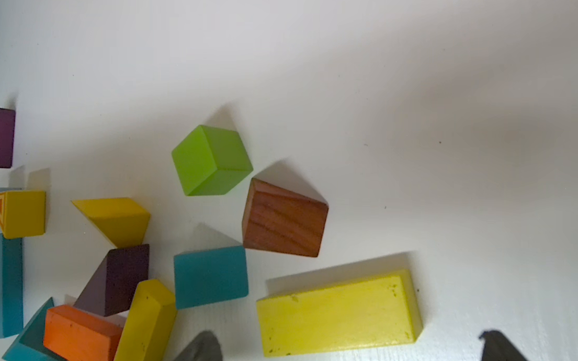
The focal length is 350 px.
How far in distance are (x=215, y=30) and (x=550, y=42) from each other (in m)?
0.209

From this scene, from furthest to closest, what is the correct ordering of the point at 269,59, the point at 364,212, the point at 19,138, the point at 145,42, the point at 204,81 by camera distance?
the point at 19,138 > the point at 145,42 > the point at 204,81 > the point at 269,59 > the point at 364,212

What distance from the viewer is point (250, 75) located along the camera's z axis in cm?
23.6

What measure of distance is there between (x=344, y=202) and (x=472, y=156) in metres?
0.071

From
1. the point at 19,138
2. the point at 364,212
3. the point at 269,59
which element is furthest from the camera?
the point at 19,138

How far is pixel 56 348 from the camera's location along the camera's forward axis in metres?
0.330

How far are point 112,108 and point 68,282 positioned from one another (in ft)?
0.486

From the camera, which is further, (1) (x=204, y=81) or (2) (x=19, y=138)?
(2) (x=19, y=138)

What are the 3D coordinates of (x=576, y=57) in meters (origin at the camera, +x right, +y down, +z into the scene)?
(0.126, -0.050, 0.133)

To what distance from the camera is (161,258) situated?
11.03 inches

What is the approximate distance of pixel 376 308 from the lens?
6.64 inches

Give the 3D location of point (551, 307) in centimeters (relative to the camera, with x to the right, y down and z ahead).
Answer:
(11.3, 5.1, 13.9)

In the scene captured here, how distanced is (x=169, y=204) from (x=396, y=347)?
7.21 inches

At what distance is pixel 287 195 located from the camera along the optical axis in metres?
0.197

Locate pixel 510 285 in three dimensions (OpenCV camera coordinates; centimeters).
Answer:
(10.0, 4.4, 14.8)

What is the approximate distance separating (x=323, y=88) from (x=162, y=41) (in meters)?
0.153

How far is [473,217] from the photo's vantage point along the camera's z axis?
157mm

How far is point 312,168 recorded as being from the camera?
0.208 metres

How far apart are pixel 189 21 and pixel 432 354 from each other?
26.0cm

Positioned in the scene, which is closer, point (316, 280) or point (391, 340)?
point (391, 340)

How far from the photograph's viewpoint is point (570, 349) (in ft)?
0.442

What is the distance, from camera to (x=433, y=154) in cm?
16.8

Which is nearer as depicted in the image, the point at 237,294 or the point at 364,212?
the point at 364,212
